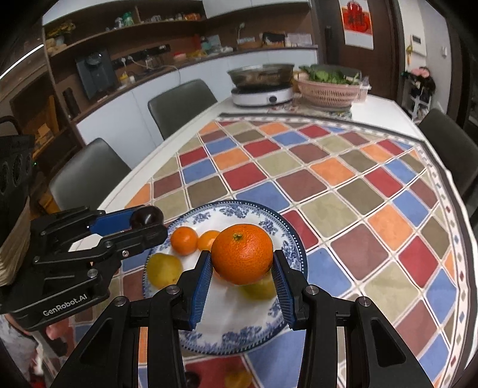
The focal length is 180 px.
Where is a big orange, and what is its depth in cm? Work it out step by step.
Position in the image: (241, 251)
Edge pixels: (211, 254), (272, 254)
Size in the image = 272 - 211 = 61 px
Real size ≈ 3.8 cm
Depth = focal length * real size / size in the image = 180 * 3.8 / 61 = 11.2 cm
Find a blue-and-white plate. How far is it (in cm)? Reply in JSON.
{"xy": [234, 323], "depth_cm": 17.2}
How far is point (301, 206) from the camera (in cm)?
27.1
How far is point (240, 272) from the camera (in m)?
0.101
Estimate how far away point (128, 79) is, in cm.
94.3
